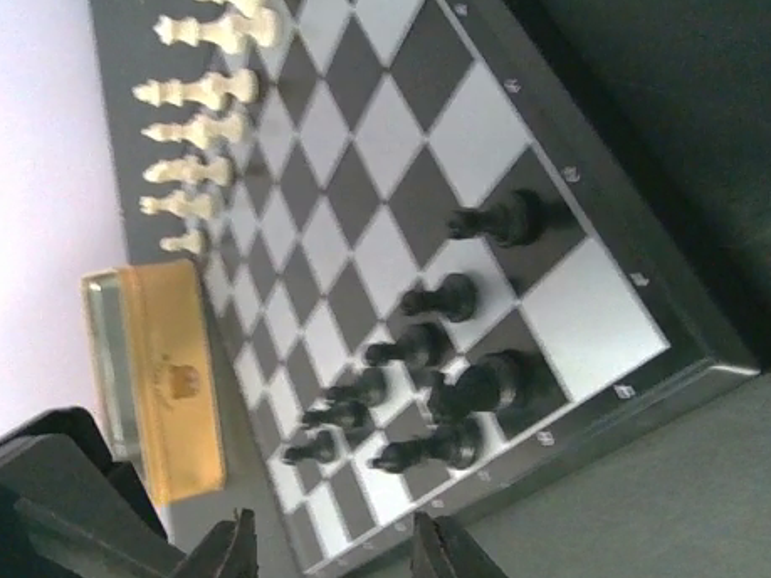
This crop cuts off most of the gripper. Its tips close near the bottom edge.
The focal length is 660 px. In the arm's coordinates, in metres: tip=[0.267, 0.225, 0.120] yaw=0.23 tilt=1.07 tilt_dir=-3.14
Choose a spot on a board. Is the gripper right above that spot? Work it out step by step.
Board: pixel (410, 105)
Going straight down, the gripper lands at: (763, 407)
Gap right in the picture ≈ -0.112 m
Gap up in the picture ≈ 0.070 m
Picture right, in the arm's axes = (cos(yaw), sin(yaw)) = (cos(0.23), sin(0.23)) = (0.974, 0.228)
Picture up, in the arm's axes = (-sin(yaw), cos(yaw)) = (-0.228, 0.974)
Move = gap right · picture right + gap up · picture up = -0.112 · (0.974, 0.228) + 0.070 · (-0.228, 0.974) = (-0.125, 0.043) m
Goal = tip + move = (0.267, 0.225) + (-0.125, 0.043) = (0.142, 0.268) m
Distance to move = √((-0.125)² + 0.043²) = 0.132 m
Lined up (within 0.02 m)? 0.132 ≥ 0.02, so no
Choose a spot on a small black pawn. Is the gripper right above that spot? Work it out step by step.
Small black pawn: pixel (454, 298)
Going straight down, the gripper lands at: (763, 407)
Gap right in the picture ≈ -0.078 m
Gap up in the picture ≈ 0.013 m
Picture right, in the arm's axes = (cos(yaw), sin(yaw)) = (cos(0.23), sin(0.23)) = (0.974, 0.228)
Picture up, in the arm's axes = (-sin(yaw), cos(yaw)) = (-0.228, 0.974)
Move = gap right · picture right + gap up · picture up = -0.078 · (0.974, 0.228) + 0.013 · (-0.228, 0.974) = (-0.079, -0.005) m
Goal = tip + move = (0.267, 0.225) + (-0.079, -0.005) = (0.188, 0.220) m
Distance to move = √((-0.079)² + (-0.005)²) = 0.079 m
Lined up (within 0.02 m)? 0.079 ≥ 0.02, so no
